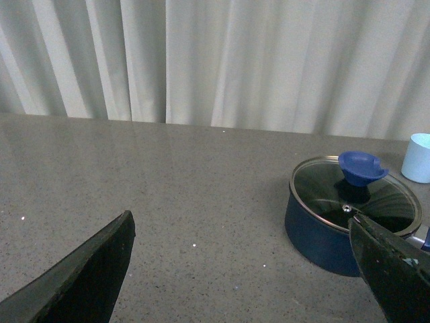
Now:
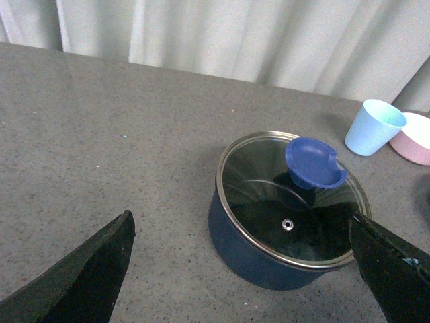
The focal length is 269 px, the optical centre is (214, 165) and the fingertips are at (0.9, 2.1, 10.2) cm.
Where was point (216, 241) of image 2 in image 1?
[293, 236]
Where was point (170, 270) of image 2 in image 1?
[260, 257]
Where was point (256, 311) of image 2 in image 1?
[332, 290]
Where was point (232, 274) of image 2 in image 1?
[309, 263]
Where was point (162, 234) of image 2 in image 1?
[250, 234]
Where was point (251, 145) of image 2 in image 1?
[313, 168]
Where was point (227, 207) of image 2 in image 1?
[298, 201]
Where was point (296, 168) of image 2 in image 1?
[347, 167]
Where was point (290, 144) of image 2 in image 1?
[341, 155]
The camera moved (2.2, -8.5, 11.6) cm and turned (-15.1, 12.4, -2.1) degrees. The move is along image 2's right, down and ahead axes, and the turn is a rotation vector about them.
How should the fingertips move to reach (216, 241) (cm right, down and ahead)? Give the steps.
In image 1: (293, 236)
Lens distortion: small
Corrected for the turn = (293, 236) rotated by (15.1, -12.4, 2.1) degrees = (230, 164)
Parallax in y = 164 − 241 = -77 px
Pixels from centre = 164 − 165 = -1 px
Depth = (focal length × move down − pixels from centre × move ahead) ÷ parallax = (269 × (-8.5) − (-1) × 11.6) ÷ (-77) = (-2286.5 − (-11.6)) ÷ (-77) = -2274.9 ÷ (-77) = 29.5 cm
Right of the camera = (x − centre x) × depth ÷ focal length = (216 − 214) × 29.5 ÷ 269 = 0.2 cm
Down from the camera = (y − centre y) × depth ÷ focal length = (241 − 165) × 29.5 ÷ 269 = 8.3 cm
From the fingertips = (right, down, depth) − fingertips = (0.2, 8.3, 29.5) − (0.9, 2.1, 10.2) = (-0.7, 6.2, 19.3) cm
Would the fingertips close on that exact spot? no
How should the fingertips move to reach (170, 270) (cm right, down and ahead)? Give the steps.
In image 1: (260, 257)
Lens distortion: small
Corrected for the turn = (260, 257) rotated by (15.1, -12.4, 2.1) degrees = (198, 182)
Parallax in y = 182 − 270 = -88 px
Pixels from centre = 182 − 165 = 17 px
Depth = (focal length × move down − pixels from centre × move ahead) ÷ parallax = (269 × (-8.5) − 17 × 11.6) ÷ (-88) = (-2286.5 − 197.2) ÷ (-88) = -2483.7 ÷ (-88) = 28.2 cm
Right of the camera = (x − centre x) × depth ÷ focal length = (170 − 214) × 28.2 ÷ 269 = -4.6 cm
Down from the camera = (y − centre y) × depth ÷ focal length = (270 − 165) × 28.2 ÷ 269 = 11.0 cm
From the fingertips = (right, down, depth) − fingertips = (-4.6, 11.0, 28.2) − (0.9, 2.1, 10.2) = (-5.5, 8.9, 18.0) cm
Would the fingertips close on that exact spot? no
